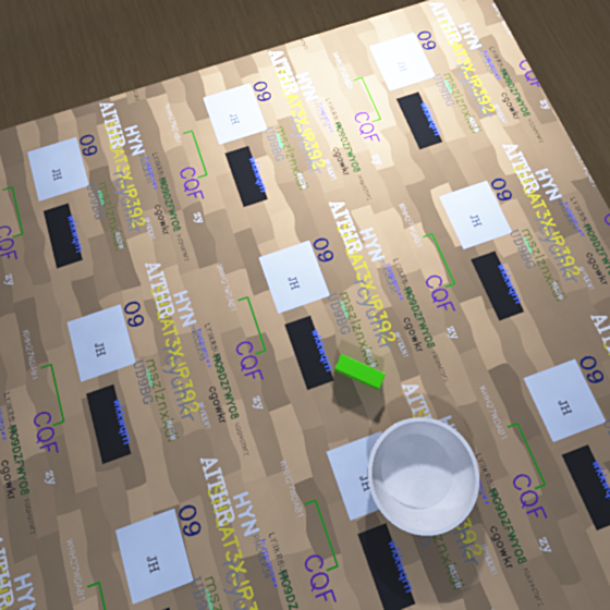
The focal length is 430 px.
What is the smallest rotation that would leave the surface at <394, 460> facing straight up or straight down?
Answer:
0 deg
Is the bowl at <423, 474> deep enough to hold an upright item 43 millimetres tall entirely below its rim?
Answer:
no
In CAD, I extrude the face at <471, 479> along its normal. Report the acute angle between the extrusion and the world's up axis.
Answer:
69 deg
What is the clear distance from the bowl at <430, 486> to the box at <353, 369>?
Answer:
43 millimetres
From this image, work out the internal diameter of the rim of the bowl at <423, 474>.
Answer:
116 millimetres
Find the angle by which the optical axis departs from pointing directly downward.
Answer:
13 deg
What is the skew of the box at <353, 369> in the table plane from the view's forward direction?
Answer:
64 deg
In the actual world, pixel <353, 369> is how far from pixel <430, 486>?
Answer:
162 millimetres
